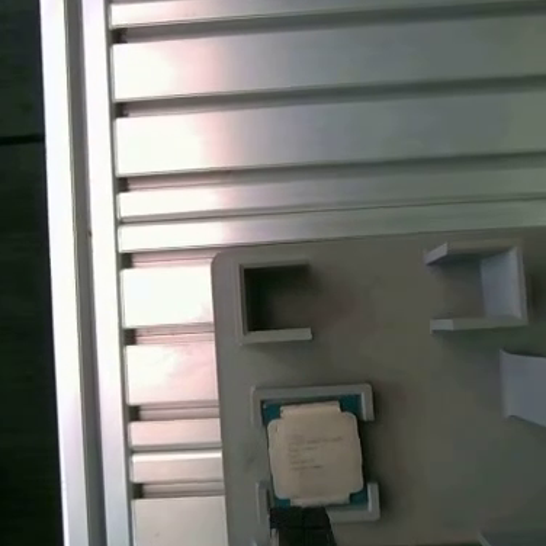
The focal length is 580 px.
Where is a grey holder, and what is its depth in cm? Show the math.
Position in the image: (488, 270)
Edges: (472, 241), (479, 328)
Span in the image = √((479 − 472)² + (328 − 241)²) = 87 px
Actual span ≈ 3.8 cm
Distance = focal length × actual span / span in the image = 580 × 3.8 / 87 = 25.3 cm
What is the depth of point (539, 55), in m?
0.29
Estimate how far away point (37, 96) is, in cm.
117.3
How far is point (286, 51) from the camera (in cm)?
30.0
